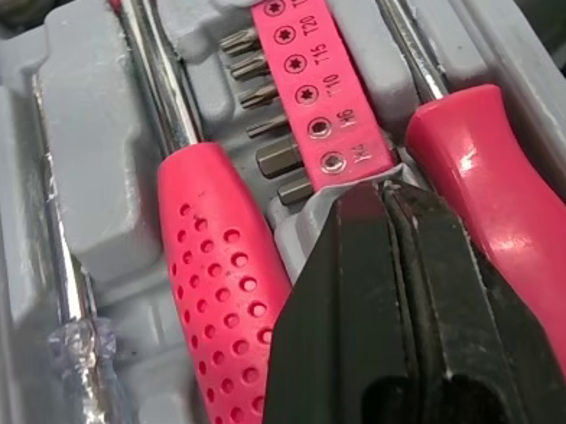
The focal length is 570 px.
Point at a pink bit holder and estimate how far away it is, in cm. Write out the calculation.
Position in the image: (301, 80)
Opposite edges: (280, 100), (355, 73)
Apparent size = √((355 - 280)² + (100 - 73)²) = 80 px
Physical size ≈ 1.5 cm
Depth = focal length · physical size / apparent size = 570 · 1.5 / 80 = 10.7 cm
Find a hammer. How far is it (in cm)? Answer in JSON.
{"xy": [152, 94], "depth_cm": 11.6}
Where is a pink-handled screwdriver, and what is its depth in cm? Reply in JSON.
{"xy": [534, 232], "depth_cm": 8.9}
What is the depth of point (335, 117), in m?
0.106
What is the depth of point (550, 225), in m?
0.089
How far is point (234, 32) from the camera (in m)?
0.117
